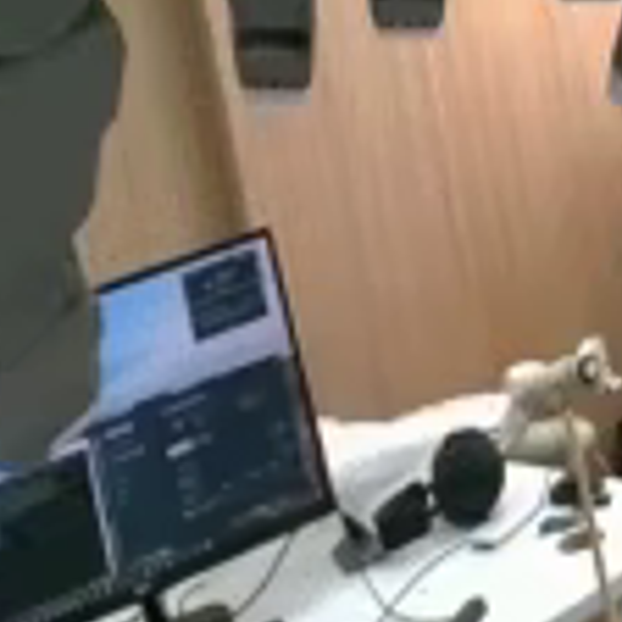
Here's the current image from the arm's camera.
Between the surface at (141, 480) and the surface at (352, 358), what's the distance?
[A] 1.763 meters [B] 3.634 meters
A

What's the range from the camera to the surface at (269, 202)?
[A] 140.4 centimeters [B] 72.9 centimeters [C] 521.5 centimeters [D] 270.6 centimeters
D

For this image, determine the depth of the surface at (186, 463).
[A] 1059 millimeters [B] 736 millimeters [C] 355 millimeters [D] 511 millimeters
A

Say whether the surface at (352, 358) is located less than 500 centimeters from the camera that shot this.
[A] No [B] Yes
B

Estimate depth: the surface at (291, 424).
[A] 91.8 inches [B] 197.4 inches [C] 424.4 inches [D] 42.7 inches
D

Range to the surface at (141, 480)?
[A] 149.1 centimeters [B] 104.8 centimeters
B

